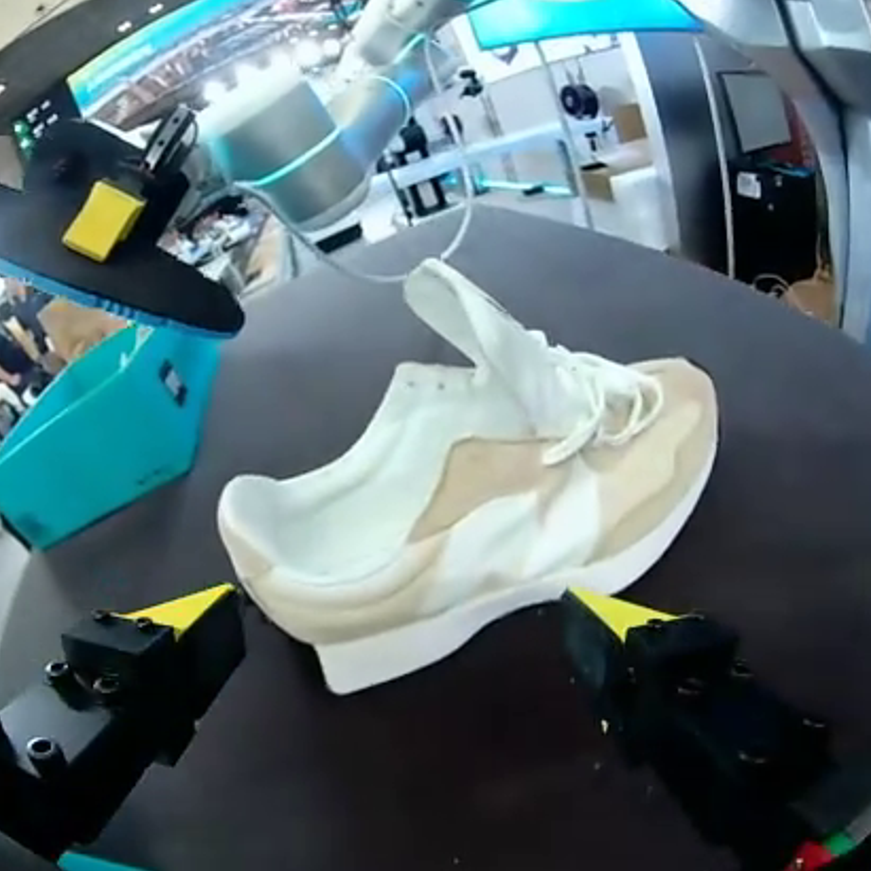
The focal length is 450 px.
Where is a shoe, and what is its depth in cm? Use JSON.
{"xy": [537, 471], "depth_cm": 17.5}
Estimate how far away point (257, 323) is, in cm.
81.4
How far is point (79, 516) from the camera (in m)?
0.449
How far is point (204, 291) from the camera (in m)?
0.173
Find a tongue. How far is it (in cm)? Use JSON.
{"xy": [513, 359], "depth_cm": 15.4}
